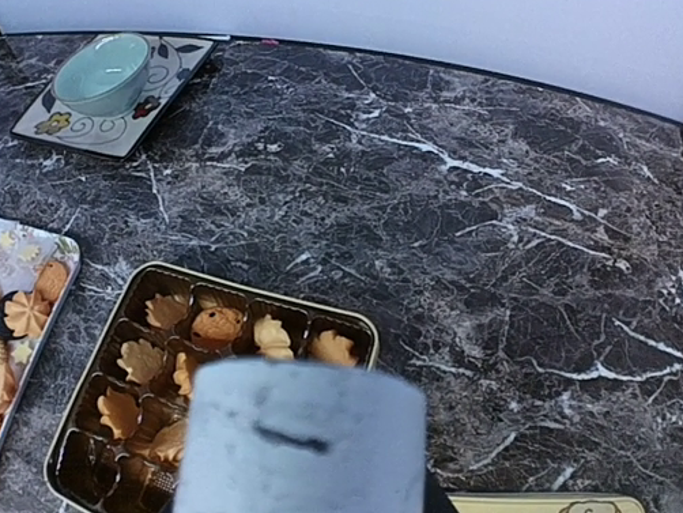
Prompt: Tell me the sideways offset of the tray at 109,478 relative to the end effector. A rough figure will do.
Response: 13 centimeters left

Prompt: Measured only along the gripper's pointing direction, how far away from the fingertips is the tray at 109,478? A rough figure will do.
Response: 9 centimeters

